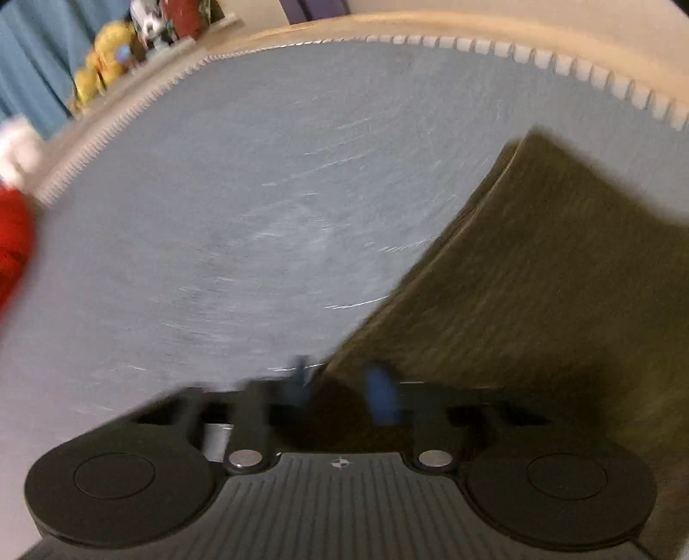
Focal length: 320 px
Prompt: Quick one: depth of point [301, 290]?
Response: 24.2 cm

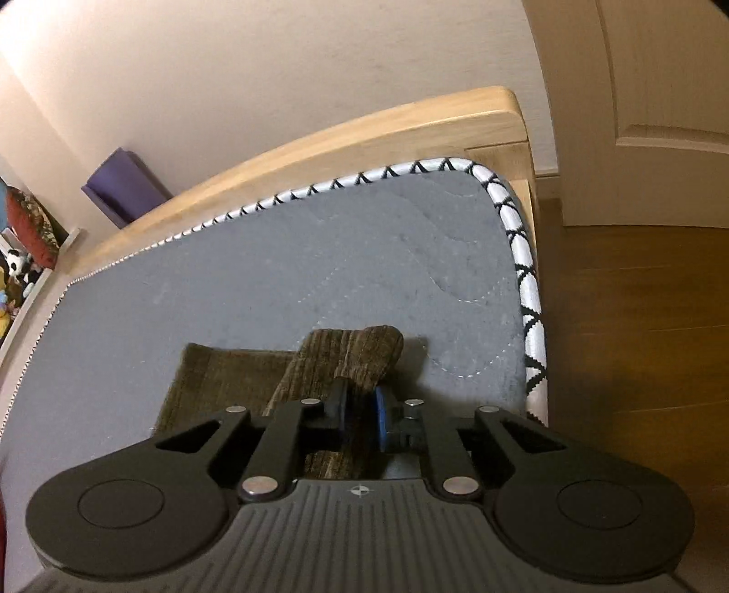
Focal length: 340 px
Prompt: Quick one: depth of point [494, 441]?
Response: 7.2 cm

